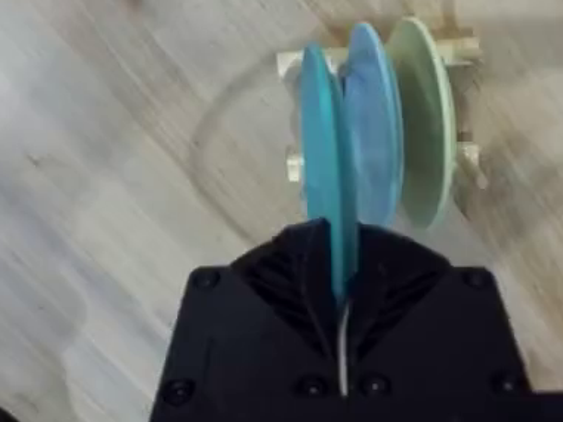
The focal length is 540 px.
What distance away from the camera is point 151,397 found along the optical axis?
1.459ft

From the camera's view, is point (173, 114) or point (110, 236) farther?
point (110, 236)

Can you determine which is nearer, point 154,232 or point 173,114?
point 173,114

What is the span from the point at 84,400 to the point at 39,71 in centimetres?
25.6

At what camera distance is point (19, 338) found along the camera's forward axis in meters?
0.436

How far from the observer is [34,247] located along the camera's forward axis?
40.9 centimetres

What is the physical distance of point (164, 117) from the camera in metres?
0.369

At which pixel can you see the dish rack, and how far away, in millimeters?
(458,49), 324 millimeters

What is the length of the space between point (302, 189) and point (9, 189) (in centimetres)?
20.2

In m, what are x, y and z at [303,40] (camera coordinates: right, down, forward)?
(0.014, -0.110, 0.344)

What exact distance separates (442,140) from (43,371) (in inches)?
14.34

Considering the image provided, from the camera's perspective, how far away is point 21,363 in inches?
17.45

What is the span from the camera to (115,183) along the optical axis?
387mm

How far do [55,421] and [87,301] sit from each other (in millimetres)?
116

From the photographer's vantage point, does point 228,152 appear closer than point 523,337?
Yes

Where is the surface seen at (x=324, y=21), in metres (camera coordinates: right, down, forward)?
(0.027, -0.121, 0.339)

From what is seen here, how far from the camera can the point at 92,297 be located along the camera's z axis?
1.373ft

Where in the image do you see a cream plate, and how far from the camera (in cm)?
(420, 117), 25.6 cm

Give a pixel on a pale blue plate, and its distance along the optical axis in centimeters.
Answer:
[373,127], 26.4 centimeters

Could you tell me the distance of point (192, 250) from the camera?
39.9 cm

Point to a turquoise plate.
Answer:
(330, 148)
